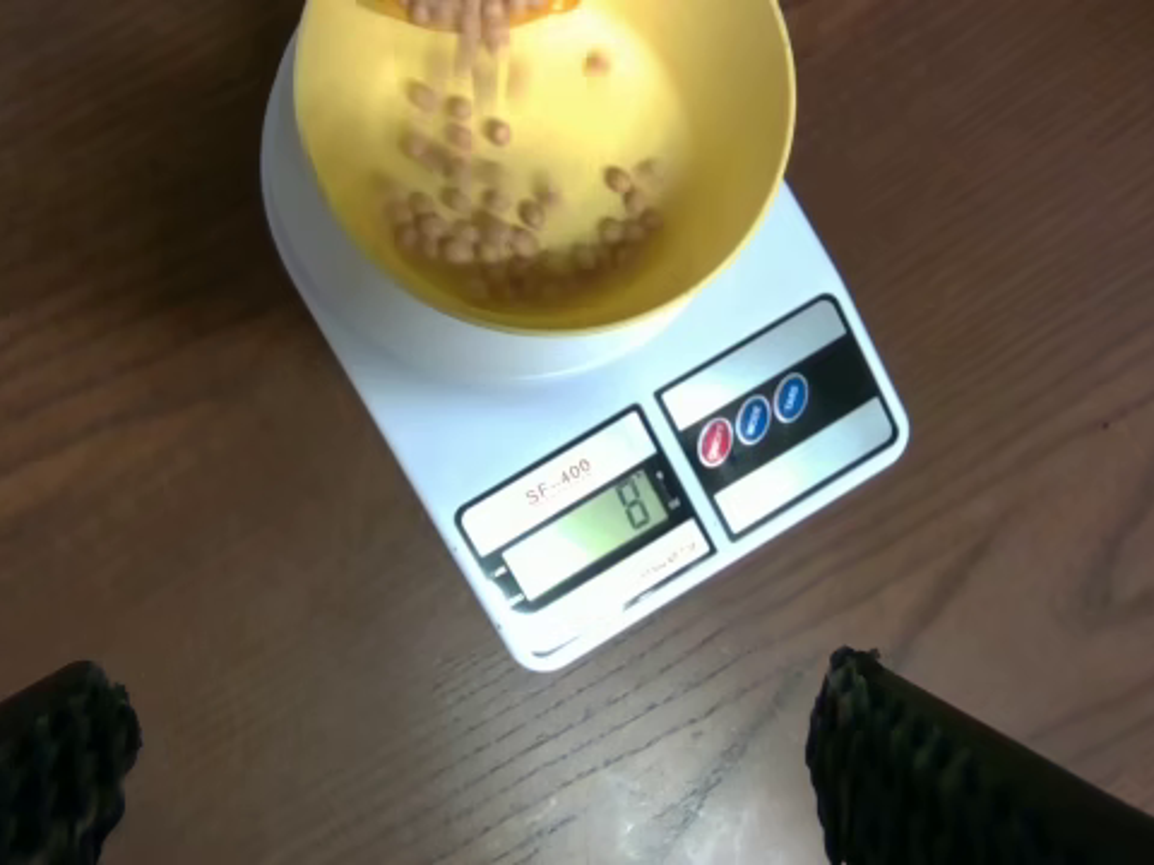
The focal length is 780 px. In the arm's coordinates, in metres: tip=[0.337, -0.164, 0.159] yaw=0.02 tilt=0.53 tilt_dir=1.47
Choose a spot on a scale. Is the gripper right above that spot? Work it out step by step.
Scale: pixel (619, 452)
Where the gripper would land: (441, 574)
Offset right in the picture ≈ 0.055 m
Offset up in the picture ≈ 0.040 m
Picture right, in the arm's axes = (cos(yaw), sin(yaw)) = (cos(0.02), sin(0.02)) = (1.000, 0.020)
Picture up, in the arm's axes = (-sin(yaw), cos(yaw)) = (-0.020, 1.000)
Move = offset right × picture right + offset up × picture up = 0.055 × (1.000, 0.020) + 0.040 × (-0.020, 1.000) = (0.054, 0.041) m
Target = tip + move = (0.337, -0.164) + (0.054, 0.041) = (0.391, -0.123) m
Length of the move = √(0.054² + 0.041²) = 0.068 m
Lined up (within 0.02 m)? 0.068 ≥ 0.02, so no
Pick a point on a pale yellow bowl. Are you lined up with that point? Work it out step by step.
Pale yellow bowl: pixel (693, 104)
Where the gripper would land: (441, 574)
Offset right in the picture ≈ 0.066 m
Offset up in the picture ≈ 0.133 m
Picture right, in the arm's axes = (cos(yaw), sin(yaw)) = (cos(0.02), sin(0.02)) = (1.000, 0.020)
Picture up, in the arm's axes = (-sin(yaw), cos(yaw)) = (-0.020, 1.000)
Move = offset right × picture right + offset up × picture up = 0.066 × (1.000, 0.020) + 0.133 × (-0.020, 1.000) = (0.063, 0.134) m
Target = tip + move = (0.337, -0.164) + (0.063, 0.134) = (0.400, -0.030) m
Length of the move = √(0.063² + 0.134²) = 0.148 m
Lined up (within 0.02 m)? 0.148 ≥ 0.02, so no
